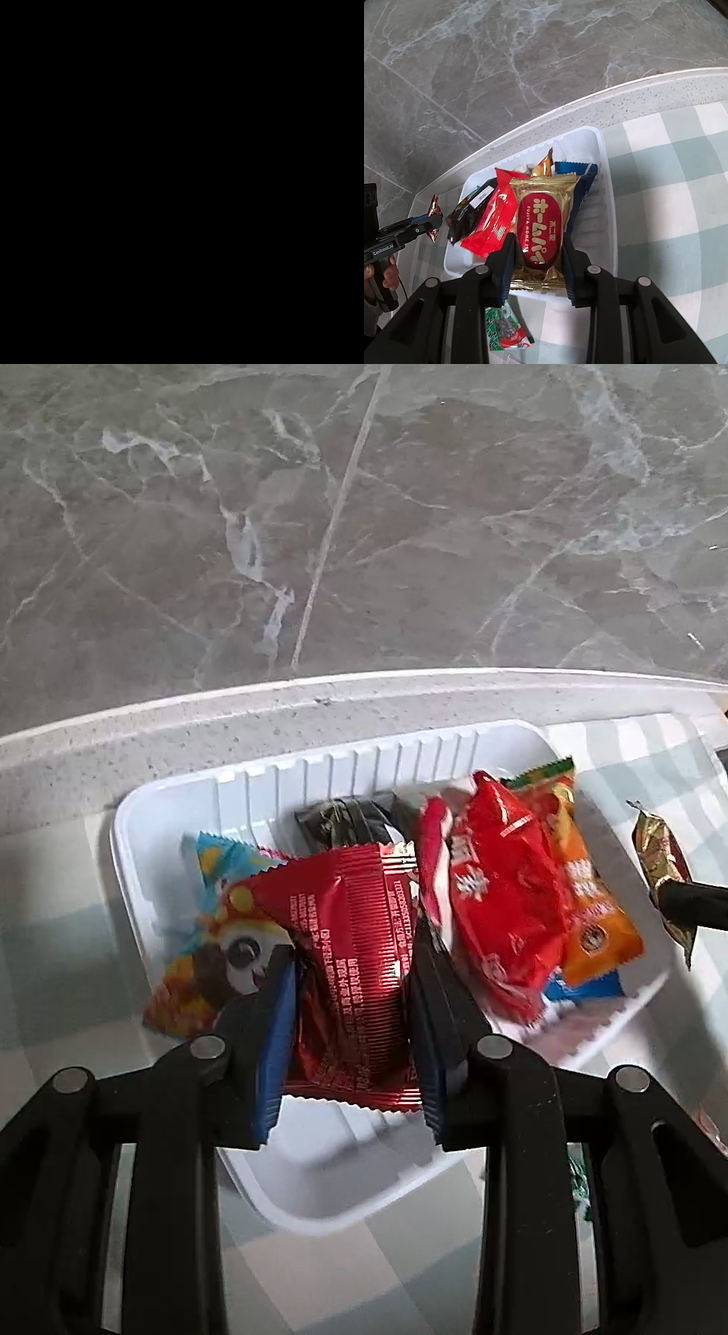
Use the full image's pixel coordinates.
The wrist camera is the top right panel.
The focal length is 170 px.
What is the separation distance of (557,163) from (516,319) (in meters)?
0.191

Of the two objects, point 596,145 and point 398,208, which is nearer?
point 596,145

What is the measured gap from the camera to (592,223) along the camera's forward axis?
0.569 ft

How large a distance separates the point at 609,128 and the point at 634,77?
0.077 metres

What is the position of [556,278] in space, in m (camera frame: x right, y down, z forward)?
(0.007, 0.055, 0.089)

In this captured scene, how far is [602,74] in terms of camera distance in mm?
164

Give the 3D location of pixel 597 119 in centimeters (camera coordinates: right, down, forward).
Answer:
(6.6, -7.9, 20.4)

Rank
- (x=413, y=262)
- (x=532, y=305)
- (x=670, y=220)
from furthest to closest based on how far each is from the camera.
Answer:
(x=413, y=262) → (x=532, y=305) → (x=670, y=220)

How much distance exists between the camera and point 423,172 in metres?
0.373

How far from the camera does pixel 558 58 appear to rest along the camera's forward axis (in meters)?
0.154

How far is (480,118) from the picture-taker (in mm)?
233

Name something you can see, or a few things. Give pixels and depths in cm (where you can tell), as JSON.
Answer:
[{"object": "blue packet", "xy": [581, 179]}, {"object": "red oval label", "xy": [541, 227], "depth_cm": 10.0}, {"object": "green-and-white checked cloth", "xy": [690, 196]}]

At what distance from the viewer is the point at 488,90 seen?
0.630 feet

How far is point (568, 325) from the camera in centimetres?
12.7

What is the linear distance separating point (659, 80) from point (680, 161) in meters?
0.095

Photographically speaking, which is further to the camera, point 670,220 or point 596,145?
point 596,145

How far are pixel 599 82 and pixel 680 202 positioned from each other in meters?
0.157

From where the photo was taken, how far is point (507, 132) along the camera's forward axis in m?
0.258
